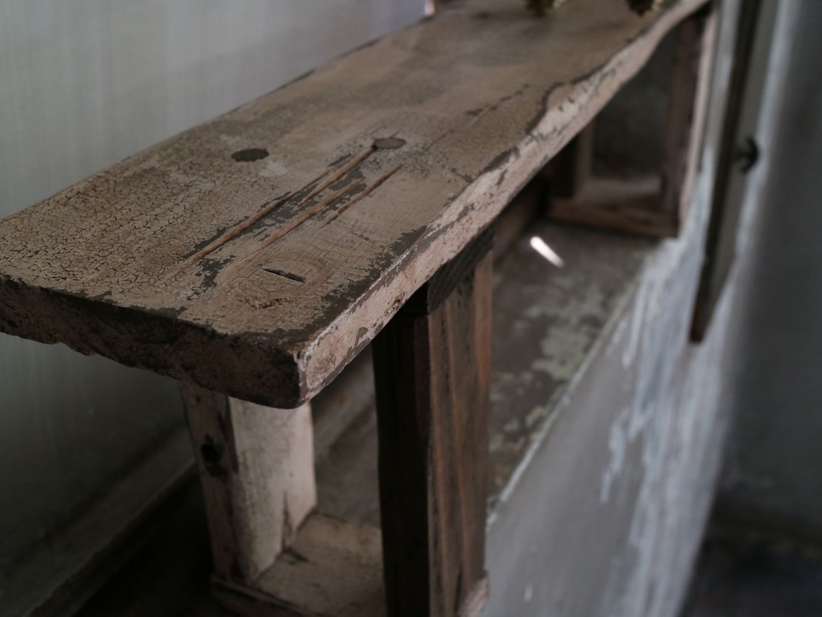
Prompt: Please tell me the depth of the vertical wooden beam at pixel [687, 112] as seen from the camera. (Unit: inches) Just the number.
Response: 57.9

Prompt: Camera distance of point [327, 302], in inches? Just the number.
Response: 28.6

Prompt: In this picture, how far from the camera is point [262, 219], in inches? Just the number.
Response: 30.8

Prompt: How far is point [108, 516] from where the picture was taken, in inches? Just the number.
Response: 39.3

